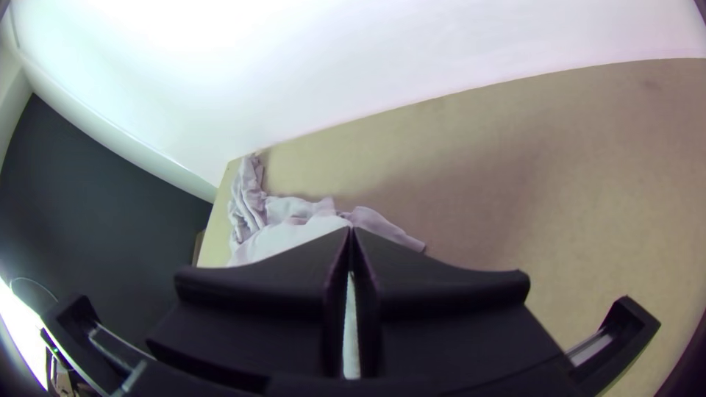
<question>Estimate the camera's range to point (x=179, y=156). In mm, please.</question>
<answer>763mm</answer>
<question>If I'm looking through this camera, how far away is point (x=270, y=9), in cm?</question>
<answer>24.9cm</answer>
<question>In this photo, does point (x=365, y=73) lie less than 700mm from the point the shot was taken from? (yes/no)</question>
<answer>Yes</answer>
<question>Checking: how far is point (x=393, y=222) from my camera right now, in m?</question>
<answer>0.268m</answer>
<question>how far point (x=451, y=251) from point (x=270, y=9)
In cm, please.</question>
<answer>33.0cm</answer>
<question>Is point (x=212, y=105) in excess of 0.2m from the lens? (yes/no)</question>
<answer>Yes</answer>
